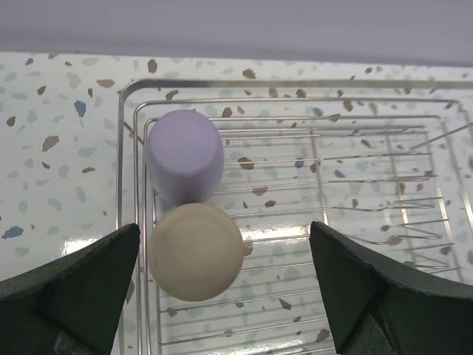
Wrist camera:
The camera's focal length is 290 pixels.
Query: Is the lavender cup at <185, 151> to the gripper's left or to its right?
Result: left
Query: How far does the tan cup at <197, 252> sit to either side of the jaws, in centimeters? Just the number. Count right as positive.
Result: -1.9
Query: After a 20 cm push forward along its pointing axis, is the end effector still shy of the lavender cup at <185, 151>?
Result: nope
